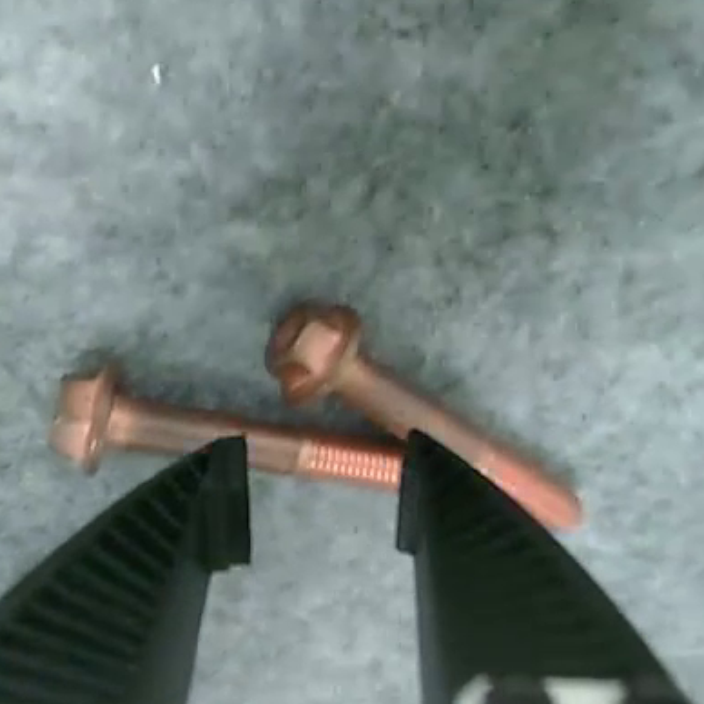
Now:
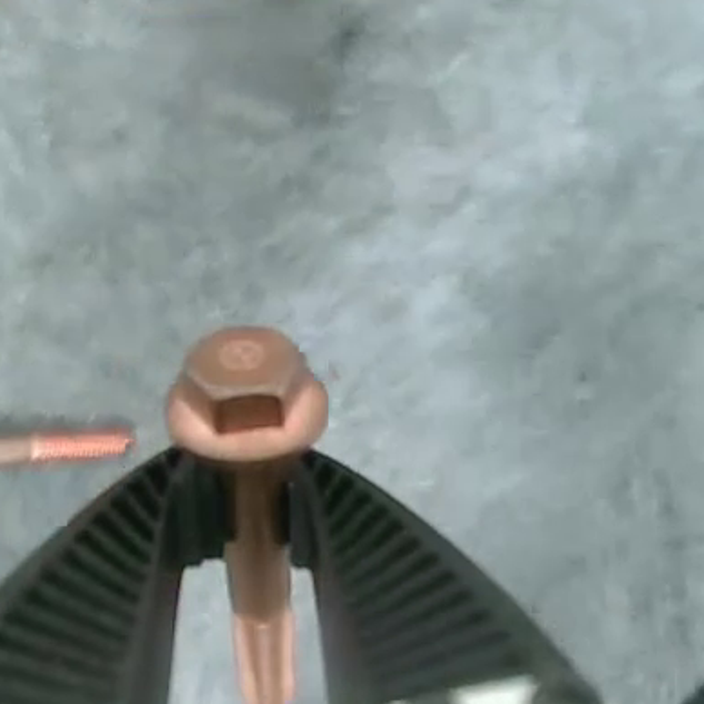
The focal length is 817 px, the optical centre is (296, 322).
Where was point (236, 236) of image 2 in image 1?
[593, 235]
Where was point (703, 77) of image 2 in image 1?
out of view
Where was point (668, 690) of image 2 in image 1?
out of view
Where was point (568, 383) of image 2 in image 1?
out of view
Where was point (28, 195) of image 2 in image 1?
[291, 69]
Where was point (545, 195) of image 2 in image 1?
out of view
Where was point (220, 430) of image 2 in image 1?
moved
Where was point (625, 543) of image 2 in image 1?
out of view
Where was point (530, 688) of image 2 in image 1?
on the gripper
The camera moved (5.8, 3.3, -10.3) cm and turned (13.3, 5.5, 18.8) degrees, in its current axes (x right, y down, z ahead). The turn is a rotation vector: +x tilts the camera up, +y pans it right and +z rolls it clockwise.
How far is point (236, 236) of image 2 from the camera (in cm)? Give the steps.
Same point in image 1: (593, 235)
Lens distortion: small
Without the rotation = (593, 235) rotated by (-13.3, -5.5, -18.8) degrees = (494, 347)
Disparity in x = 494 - 236 = 258 px
Pixels from centre = 494 - 296 = 198 px
Depth = (focal length × move right - pixels from centre × move ahead) / disparity = (817 × 5.8 - 198 × (-10.3)) / 258 = (4738.6 - (-2039.4)) / 258 = 6778 / 258 = 26.3 cm
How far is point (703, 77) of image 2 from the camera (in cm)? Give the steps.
Same point in image 1: out of view, so can't triangulate
Estimated depth ≈ 30.3 cm
